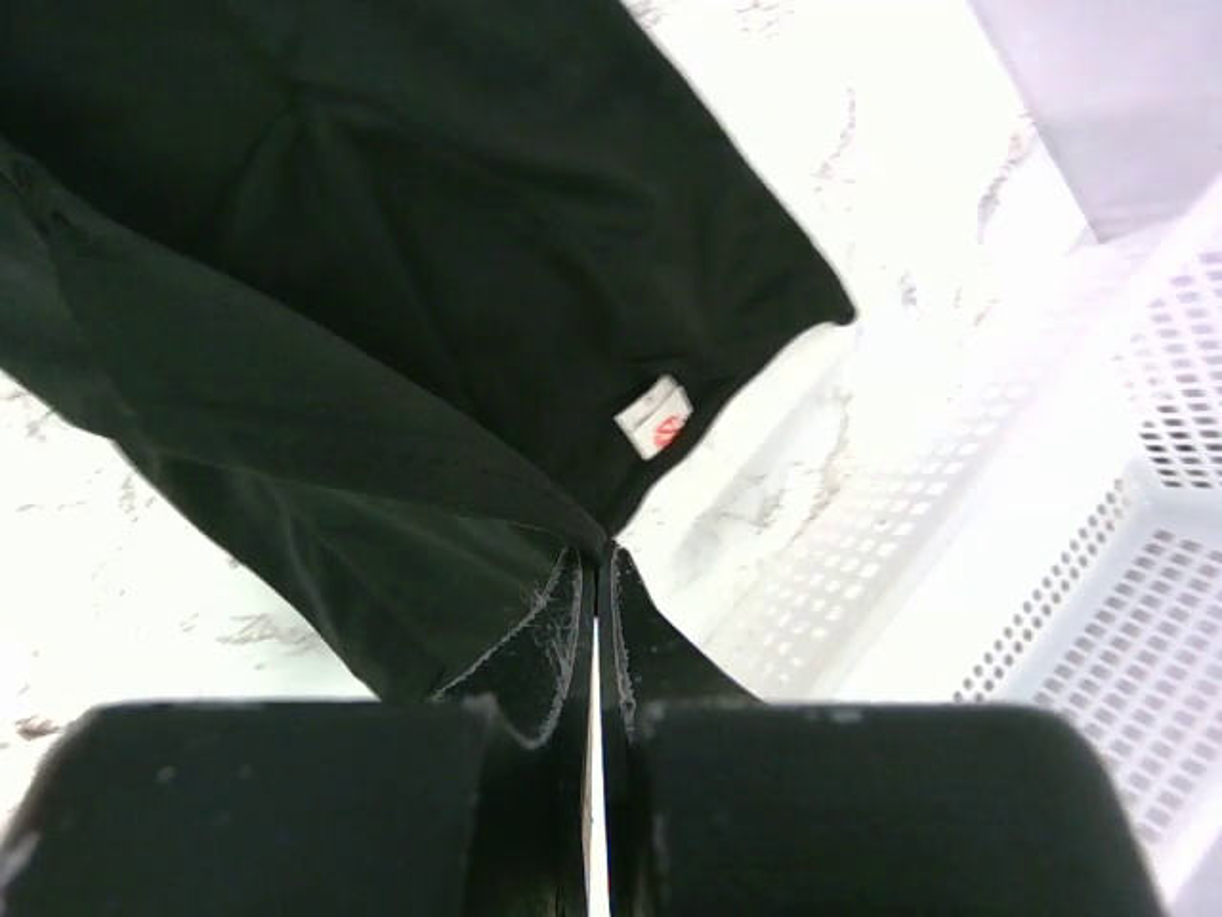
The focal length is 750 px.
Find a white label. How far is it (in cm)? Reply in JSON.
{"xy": [652, 421], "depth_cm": 31.6}
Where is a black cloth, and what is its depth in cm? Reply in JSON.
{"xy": [354, 262], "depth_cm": 26.1}
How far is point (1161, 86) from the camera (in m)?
0.32
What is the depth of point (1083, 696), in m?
0.42
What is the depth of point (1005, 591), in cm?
41.8
